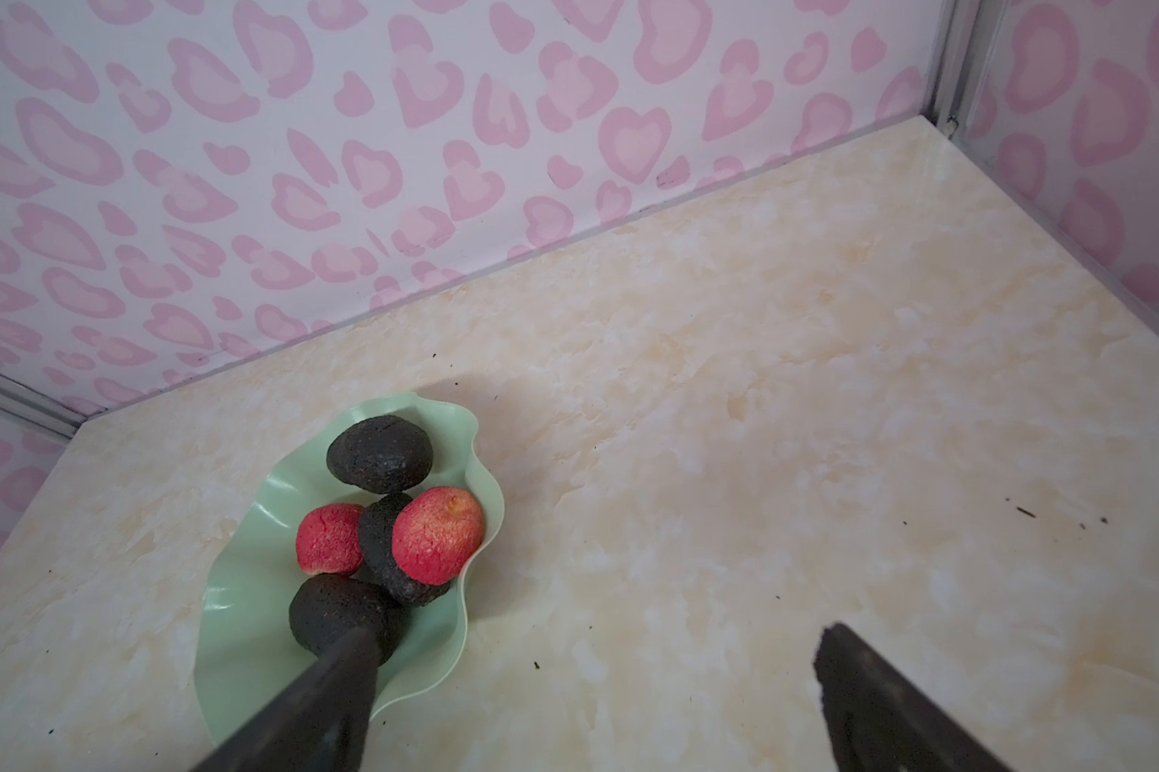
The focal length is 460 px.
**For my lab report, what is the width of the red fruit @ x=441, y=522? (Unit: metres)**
0.049 m

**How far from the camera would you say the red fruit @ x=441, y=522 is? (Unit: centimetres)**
28.0 cm

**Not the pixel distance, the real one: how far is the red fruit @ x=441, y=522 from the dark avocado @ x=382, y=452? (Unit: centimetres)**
6.9 cm

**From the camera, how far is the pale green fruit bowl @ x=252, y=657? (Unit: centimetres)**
30.0 cm

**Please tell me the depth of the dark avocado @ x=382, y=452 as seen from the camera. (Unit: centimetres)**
31.0 cm

